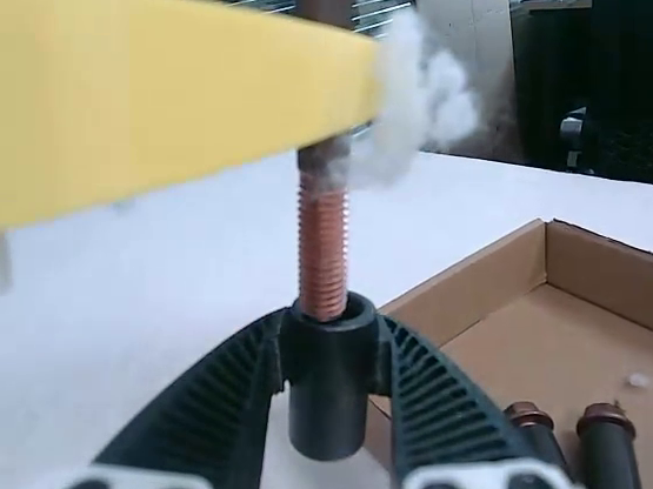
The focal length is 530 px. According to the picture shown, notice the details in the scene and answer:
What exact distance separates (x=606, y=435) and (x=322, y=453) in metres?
0.153

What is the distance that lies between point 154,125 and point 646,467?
24.7cm

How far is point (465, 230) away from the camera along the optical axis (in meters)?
0.411

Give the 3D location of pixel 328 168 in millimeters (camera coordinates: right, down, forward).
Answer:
(0, -15, 106)

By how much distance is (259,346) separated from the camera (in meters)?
0.116

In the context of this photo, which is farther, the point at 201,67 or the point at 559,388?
the point at 559,388

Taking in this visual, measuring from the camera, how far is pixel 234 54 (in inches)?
2.74

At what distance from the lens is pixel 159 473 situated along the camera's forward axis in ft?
0.262

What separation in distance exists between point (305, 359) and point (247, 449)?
3.3 cm

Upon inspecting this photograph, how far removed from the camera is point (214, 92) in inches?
2.68

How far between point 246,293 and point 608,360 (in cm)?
24.3

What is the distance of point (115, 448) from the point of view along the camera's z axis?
8.6 cm

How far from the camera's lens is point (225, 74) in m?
0.069

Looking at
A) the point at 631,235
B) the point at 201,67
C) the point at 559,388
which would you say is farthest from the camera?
the point at 631,235

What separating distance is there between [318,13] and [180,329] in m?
0.308

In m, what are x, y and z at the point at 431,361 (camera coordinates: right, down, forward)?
(0.021, 0.024, 0.108)

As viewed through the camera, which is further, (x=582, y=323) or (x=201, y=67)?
(x=582, y=323)

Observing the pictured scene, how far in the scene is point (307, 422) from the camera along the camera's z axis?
0.411 ft

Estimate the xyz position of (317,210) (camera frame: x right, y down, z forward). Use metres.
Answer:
(-0.002, -0.007, 0.114)

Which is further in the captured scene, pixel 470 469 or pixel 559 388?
pixel 559 388

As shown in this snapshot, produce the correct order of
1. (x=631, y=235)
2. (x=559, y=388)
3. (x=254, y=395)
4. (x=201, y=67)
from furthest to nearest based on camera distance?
(x=631, y=235), (x=559, y=388), (x=254, y=395), (x=201, y=67)

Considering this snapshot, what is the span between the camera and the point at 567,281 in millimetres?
319

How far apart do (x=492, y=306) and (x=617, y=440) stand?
0.114m
